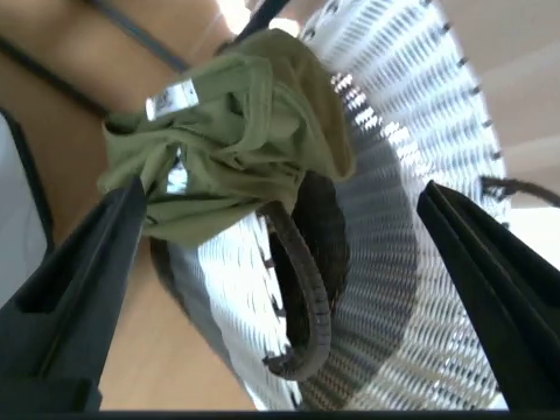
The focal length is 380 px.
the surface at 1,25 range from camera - 0.59 meters
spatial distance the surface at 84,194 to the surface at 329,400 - 0.52 meters
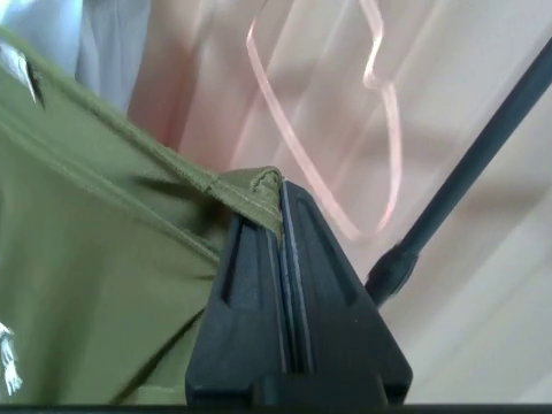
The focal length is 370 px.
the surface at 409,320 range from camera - 0.69 meters
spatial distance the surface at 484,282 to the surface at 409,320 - 0.14 meters
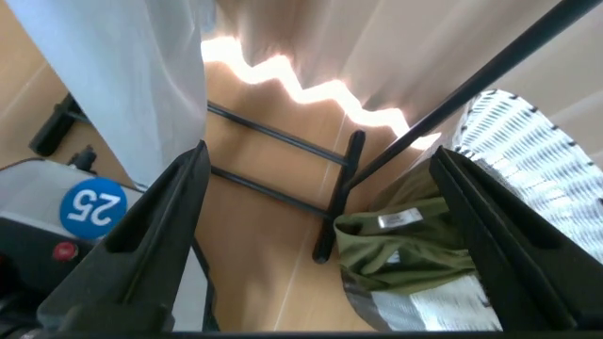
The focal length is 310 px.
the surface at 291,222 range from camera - 0.82 meters
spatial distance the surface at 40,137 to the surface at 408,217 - 0.80 meters
